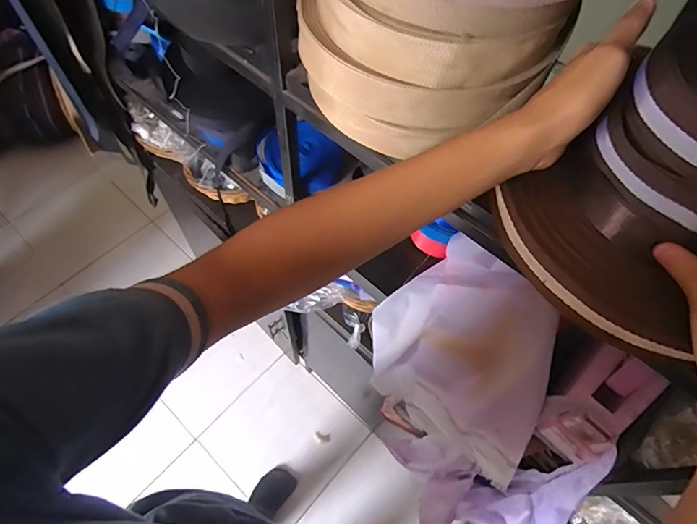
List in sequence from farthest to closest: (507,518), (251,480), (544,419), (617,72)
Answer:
1. (251,480)
2. (507,518)
3. (544,419)
4. (617,72)

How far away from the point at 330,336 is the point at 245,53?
1.126 meters

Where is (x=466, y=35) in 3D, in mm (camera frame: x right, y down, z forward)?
(82, -156, 297)

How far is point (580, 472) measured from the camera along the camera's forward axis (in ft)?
1.807

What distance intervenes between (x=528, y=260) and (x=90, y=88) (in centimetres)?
94.1

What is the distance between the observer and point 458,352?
600mm

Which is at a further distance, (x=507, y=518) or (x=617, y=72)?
(x=507, y=518)

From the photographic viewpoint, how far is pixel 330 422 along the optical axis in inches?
55.05

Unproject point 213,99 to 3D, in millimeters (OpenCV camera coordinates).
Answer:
(-214, -258, 681)

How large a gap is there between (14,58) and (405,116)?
205.1cm

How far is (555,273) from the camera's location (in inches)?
12.24

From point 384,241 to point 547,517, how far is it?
1.997 feet

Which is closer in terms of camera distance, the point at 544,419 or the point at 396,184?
the point at 396,184

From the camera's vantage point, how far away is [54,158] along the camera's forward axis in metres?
1.720

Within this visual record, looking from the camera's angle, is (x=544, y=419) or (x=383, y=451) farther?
(x=383, y=451)

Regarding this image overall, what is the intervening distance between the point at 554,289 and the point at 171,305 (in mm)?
266

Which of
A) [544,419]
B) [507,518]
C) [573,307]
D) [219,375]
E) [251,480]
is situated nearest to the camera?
[573,307]

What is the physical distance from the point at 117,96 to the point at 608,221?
92.7 cm

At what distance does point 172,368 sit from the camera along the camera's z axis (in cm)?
26.0

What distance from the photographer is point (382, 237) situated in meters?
0.320

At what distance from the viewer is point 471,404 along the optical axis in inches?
22.11

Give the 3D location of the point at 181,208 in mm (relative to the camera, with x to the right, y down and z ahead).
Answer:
(-467, -148, 1197)

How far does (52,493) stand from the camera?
217 millimetres
